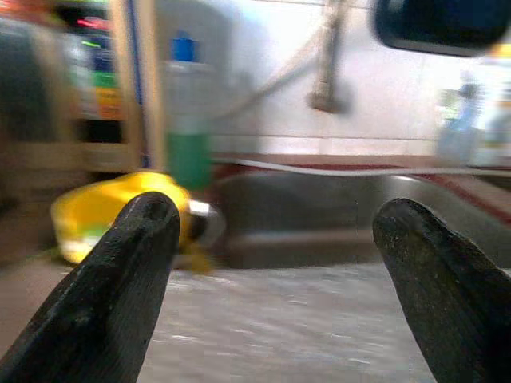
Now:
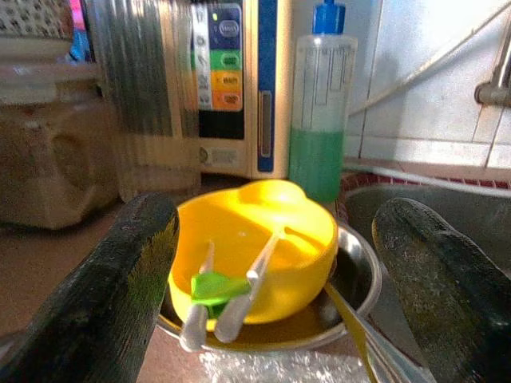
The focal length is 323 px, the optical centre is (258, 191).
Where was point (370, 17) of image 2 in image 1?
[228, 40]
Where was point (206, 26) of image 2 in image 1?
[82, 50]
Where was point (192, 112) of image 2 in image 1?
[74, 121]
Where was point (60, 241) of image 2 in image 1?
out of view
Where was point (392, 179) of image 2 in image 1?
[254, 168]
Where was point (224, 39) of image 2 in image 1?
[102, 63]
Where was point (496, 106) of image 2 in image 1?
[324, 110]
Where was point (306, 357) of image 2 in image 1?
hidden
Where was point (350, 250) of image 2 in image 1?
[206, 217]
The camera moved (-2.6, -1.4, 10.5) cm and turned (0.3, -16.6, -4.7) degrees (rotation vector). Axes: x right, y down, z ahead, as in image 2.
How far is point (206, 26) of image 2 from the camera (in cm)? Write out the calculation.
Same point in image 1: (82, 50)
Lens distortion: small
Corrected for the turn = (82, 50) rotated by (-0.3, 16.6, 4.7) degrees = (200, 57)
Disparity in y = 57 − 26 = 31 px
Pixels from centre = 57 − 191 = -134 px
Depth = (focal length × move down − pixels from centre × move ahead) ÷ disparity = (323 × (-1.4) − (-134) × 10.5) ÷ 31 = (-452.2 − (-1407)) ÷ 31 = 954.8 ÷ 31 = 30.8 cm
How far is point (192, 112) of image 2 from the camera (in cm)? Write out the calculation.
Same point in image 1: (74, 121)
Lens distortion: small
Corrected for the turn = (74, 121) rotated by (-0.3, 16.6, 4.7) degrees = (188, 120)
Disparity in y = 120 − 112 = 8 px, too small to triangulate
Depth ≈ 33.2 cm
